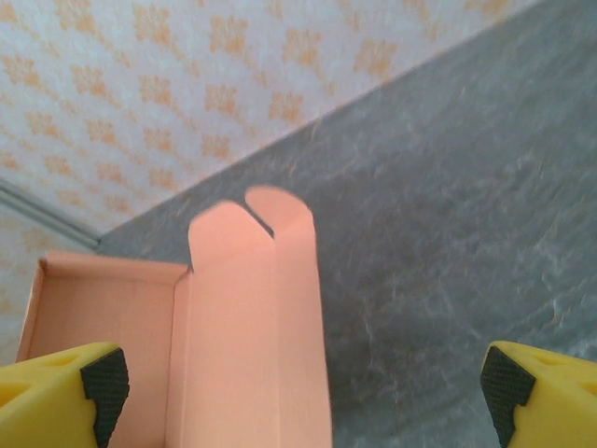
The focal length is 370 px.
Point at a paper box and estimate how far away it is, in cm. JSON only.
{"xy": [220, 336], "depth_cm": 26.7}
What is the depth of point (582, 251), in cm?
24.8
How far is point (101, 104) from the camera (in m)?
0.548
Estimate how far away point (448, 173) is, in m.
0.350
